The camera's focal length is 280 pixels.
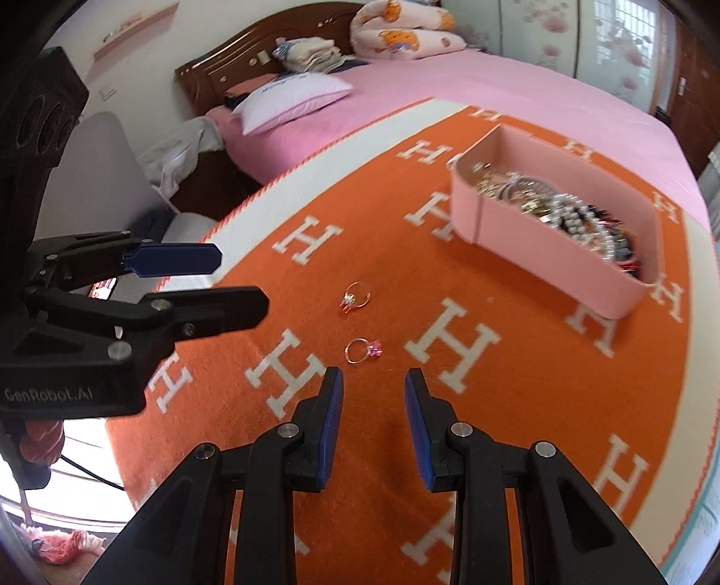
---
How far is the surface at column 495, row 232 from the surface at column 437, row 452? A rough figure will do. The 3D distance between the surface at column 495, row 232 and the surface at column 437, row 452 comes to 6 inches.
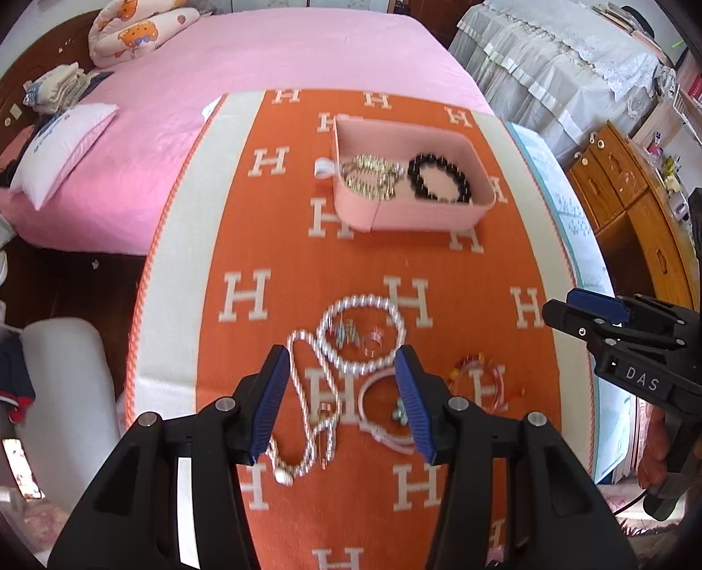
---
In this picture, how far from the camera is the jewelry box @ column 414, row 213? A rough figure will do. The camera sees the jewelry box @ column 414, row 213 at a depth of 10 inches.
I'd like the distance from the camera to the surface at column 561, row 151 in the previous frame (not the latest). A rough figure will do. The z-distance from the camera to the surface at column 561, row 151 in the previous frame (not the latest) is 7 inches.
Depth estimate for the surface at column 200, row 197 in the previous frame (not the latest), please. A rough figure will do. The surface at column 200, row 197 in the previous frame (not the latest) is at a depth of 43 inches.
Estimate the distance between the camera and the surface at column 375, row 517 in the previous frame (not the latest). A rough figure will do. The surface at column 375, row 517 in the previous frame (not the latest) sits 4 inches from the camera.
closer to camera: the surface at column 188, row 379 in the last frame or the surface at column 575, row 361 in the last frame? Of the surface at column 575, row 361 in the last frame and the surface at column 188, row 379 in the last frame, the one nearer the lens is the surface at column 188, row 379 in the last frame.
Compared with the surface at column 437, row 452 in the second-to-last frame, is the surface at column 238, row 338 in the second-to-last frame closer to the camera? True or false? False.
